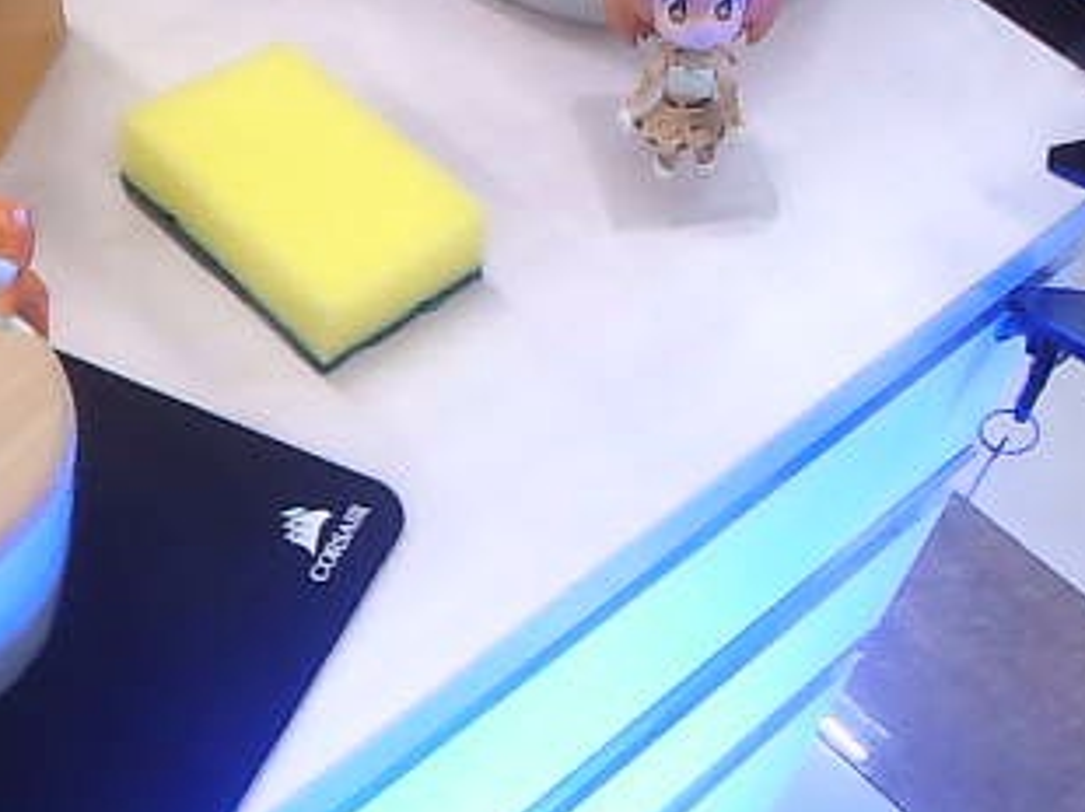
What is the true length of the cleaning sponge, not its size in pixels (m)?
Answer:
0.106
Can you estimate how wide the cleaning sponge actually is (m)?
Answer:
0.074
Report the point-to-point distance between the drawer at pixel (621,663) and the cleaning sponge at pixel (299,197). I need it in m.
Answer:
0.189
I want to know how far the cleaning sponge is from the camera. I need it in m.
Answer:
0.485
